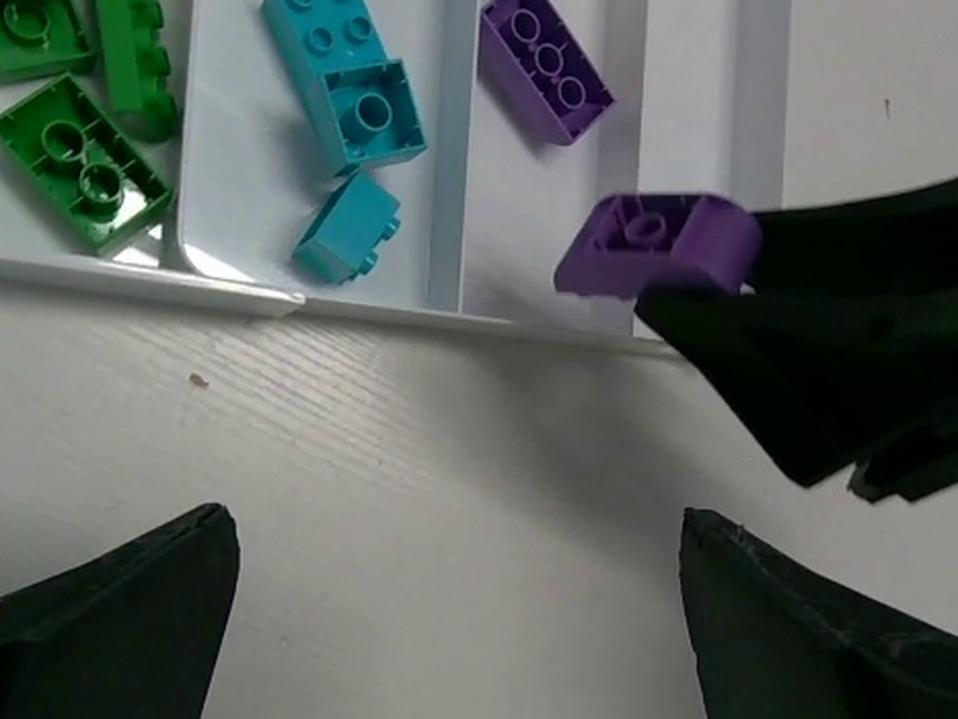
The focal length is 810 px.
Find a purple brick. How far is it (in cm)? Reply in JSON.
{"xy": [533, 58], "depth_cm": 32.9}
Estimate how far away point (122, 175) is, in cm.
26.8
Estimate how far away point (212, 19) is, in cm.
29.3
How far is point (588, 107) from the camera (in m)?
0.350
